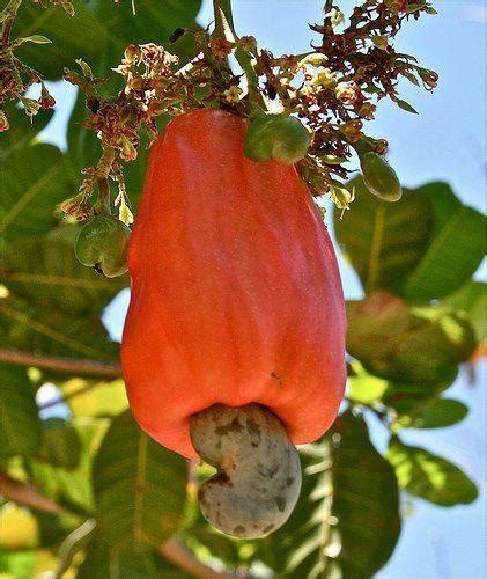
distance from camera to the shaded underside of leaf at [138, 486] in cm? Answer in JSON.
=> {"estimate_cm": 71.7}
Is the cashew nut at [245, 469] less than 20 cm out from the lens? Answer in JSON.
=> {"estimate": false}
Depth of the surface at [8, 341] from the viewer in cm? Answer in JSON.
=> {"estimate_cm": 69.8}
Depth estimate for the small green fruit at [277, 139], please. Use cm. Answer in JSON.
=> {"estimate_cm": 42.8}
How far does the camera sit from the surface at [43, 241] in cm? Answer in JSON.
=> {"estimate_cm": 67.8}
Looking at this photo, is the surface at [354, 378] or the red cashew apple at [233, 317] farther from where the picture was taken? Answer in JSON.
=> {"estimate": "surface at [354, 378]"}
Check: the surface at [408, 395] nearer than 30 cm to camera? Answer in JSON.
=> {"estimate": false}
